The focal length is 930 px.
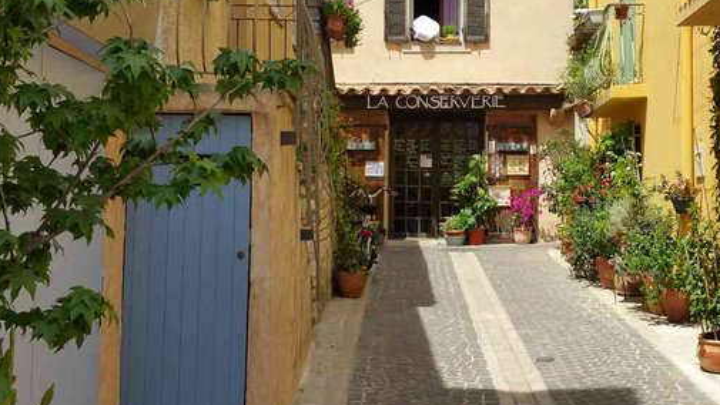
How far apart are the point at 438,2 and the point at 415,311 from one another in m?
9.41

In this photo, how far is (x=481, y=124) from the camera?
18568 millimetres

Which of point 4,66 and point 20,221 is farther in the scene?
point 20,221

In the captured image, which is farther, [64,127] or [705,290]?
[705,290]

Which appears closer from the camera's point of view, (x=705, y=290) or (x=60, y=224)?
(x=60, y=224)

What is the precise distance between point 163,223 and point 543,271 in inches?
362

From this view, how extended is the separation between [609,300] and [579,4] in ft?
38.3

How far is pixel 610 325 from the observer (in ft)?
33.0

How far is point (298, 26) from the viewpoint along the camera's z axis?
6.70 m

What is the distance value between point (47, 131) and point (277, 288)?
123 inches

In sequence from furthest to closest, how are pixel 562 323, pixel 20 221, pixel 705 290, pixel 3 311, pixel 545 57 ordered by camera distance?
1. pixel 545 57
2. pixel 562 323
3. pixel 705 290
4. pixel 20 221
5. pixel 3 311

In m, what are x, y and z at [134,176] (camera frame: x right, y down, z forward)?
(-0.78, -0.10, 3.34)

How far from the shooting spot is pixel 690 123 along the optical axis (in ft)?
34.7

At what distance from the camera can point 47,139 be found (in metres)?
3.13

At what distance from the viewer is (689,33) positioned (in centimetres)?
1048

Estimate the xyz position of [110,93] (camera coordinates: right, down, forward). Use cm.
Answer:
(-82, -37, 317)

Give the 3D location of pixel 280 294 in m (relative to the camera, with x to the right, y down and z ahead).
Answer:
(-0.51, 0.60, 6.21)

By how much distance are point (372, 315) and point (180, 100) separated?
567 centimetres

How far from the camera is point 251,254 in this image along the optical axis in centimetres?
593

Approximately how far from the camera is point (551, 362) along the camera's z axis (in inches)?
339

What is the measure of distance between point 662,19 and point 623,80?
1.86m

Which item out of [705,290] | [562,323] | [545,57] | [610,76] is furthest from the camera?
[545,57]

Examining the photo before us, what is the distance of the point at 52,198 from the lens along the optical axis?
3.19 m
